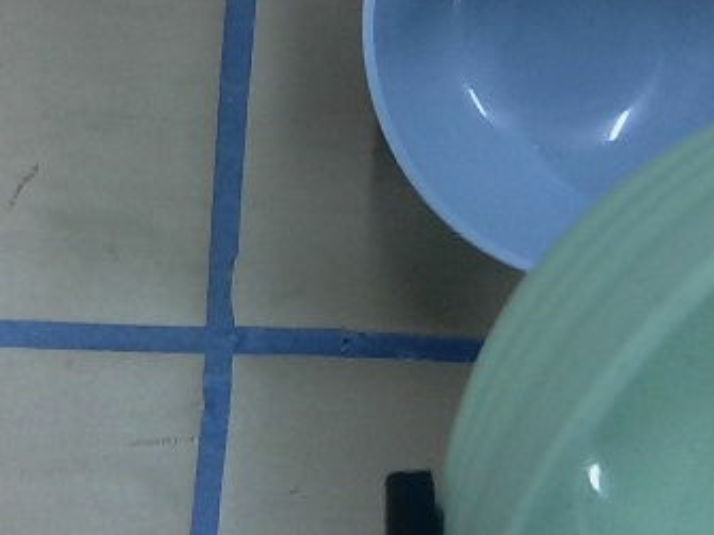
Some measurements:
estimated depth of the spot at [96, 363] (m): 0.36
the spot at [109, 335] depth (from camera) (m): 0.35
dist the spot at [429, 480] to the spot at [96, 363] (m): 0.22
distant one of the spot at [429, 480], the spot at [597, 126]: spot at [597, 126]
